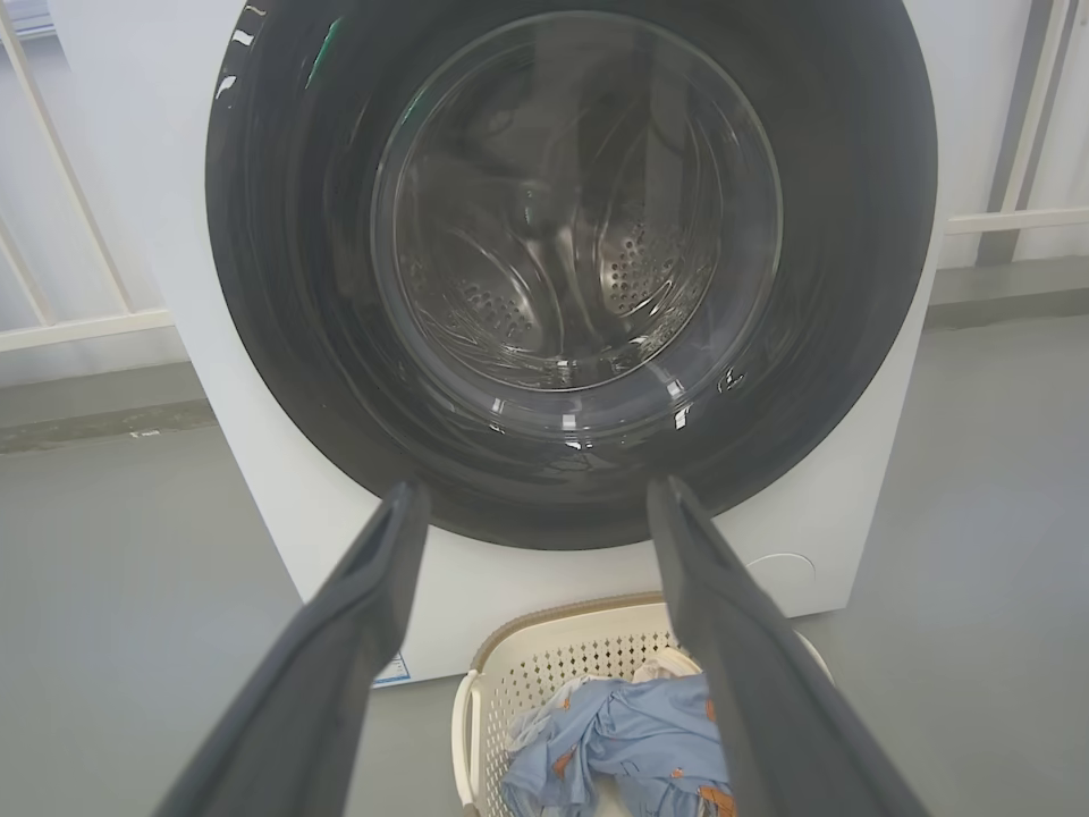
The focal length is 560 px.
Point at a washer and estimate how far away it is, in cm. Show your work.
Pixel: (537, 225)
Edge pixels: (184, 339), (916, 339)
Apparent size = 916 − 184 = 732 px
True size ≈ 57.5 cm
Depth = focal length × true size ÷ apparent size = 560 × 57.5 ÷ 732 = 44.0 cm
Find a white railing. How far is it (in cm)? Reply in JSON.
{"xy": [52, 330], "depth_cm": 103.5}
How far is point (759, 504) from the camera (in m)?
0.533
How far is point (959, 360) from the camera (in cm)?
117.3
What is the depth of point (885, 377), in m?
0.480
